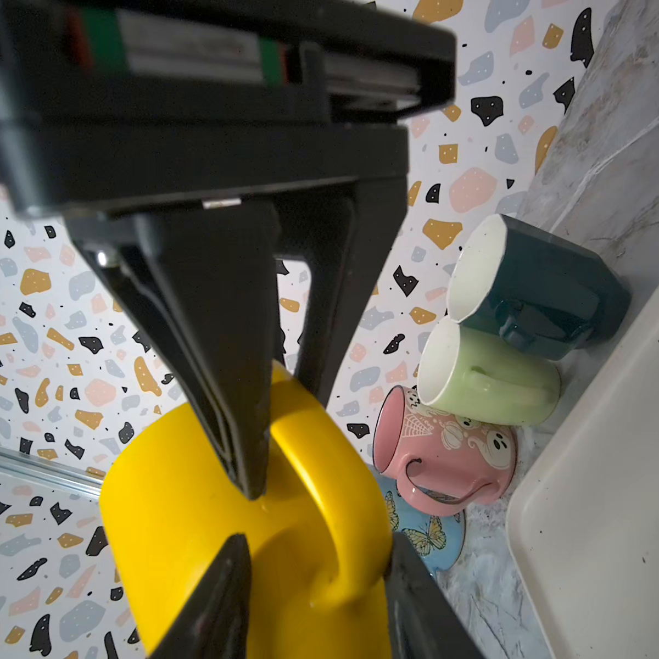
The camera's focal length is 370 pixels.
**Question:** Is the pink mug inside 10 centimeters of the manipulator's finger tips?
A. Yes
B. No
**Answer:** B

